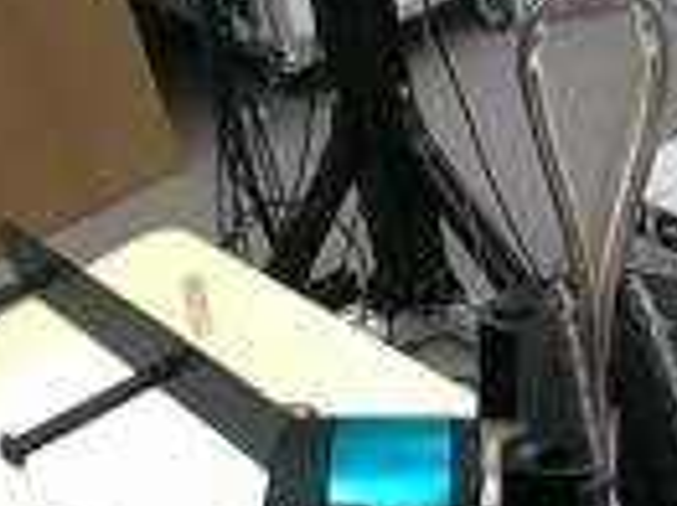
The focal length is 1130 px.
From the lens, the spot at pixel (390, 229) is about 1566 millimeters away.
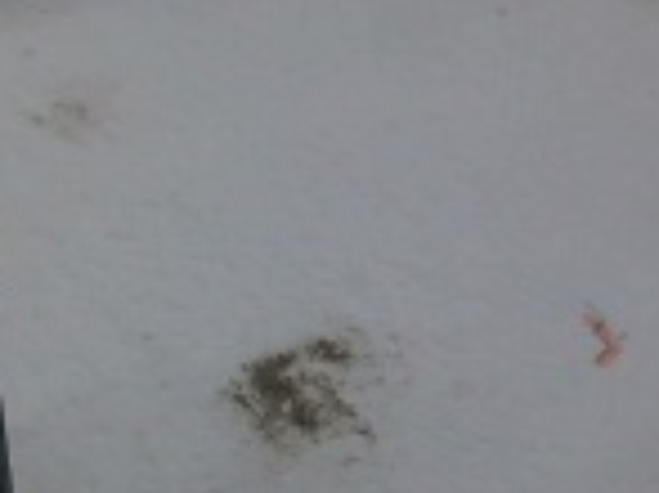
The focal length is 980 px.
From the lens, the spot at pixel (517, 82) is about 217 millimeters away.
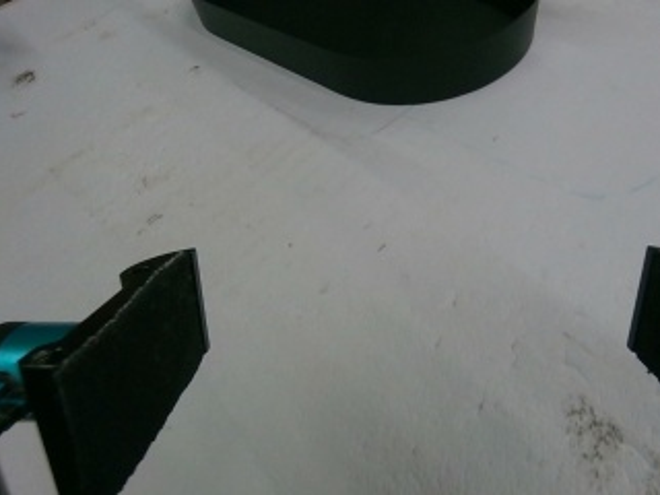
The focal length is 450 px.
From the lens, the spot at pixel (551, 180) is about 205 millimeters away.
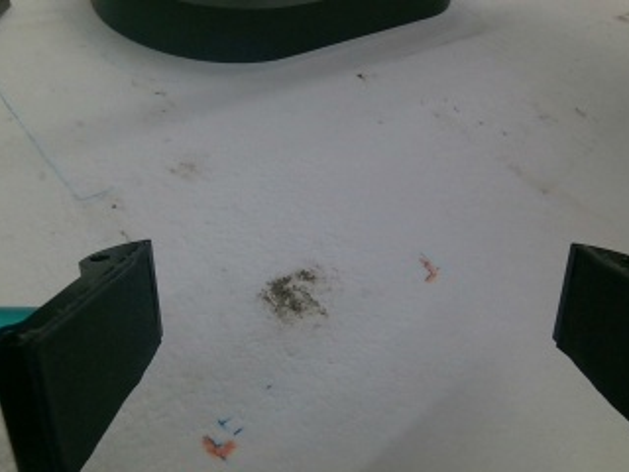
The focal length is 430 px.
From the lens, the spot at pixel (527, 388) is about 145 millimeters away.
